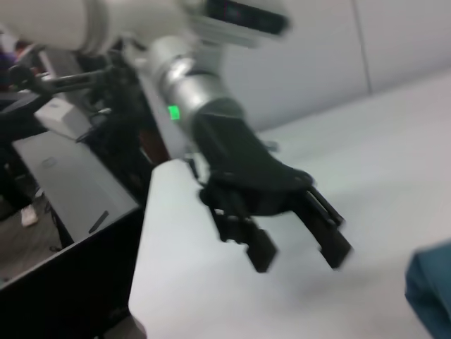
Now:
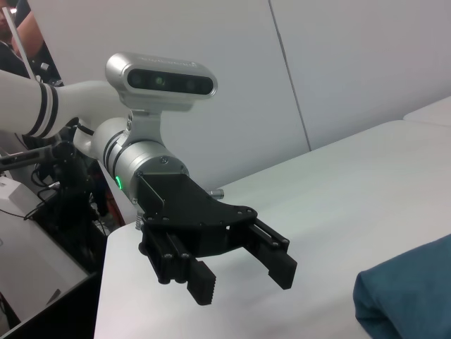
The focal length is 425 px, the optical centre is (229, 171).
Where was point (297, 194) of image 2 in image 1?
[350, 147]
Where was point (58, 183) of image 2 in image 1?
[109, 109]
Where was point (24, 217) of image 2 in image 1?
[76, 140]
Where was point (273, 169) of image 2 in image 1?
[326, 116]
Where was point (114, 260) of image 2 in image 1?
[158, 197]
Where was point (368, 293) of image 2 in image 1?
[423, 275]
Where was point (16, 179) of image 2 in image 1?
[69, 101]
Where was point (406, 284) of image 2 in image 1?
out of view
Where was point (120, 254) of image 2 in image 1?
[164, 192]
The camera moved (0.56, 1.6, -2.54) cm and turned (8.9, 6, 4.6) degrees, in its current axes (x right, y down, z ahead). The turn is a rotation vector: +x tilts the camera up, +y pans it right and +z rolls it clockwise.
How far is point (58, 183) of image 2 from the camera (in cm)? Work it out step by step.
Same point in image 1: (109, 109)
Lens distortion: small
With the camera's turn undone = (109, 109) rotated by (-8.9, -6, -4.6) degrees = (58, 186)
Disparity in y = 186 − 183 = 3 px, too small to triangulate
Depth ≈ 169.3 cm
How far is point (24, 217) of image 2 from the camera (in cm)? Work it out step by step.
Same point in image 1: (76, 140)
Lens distortion: small
With the camera's turn undone = (76, 140) rotated by (-8.9, -6, -4.6) degrees = (24, 221)
Disparity in y = 221 − 217 = 4 px, too small to triangulate
Depth ≈ 172.0 cm
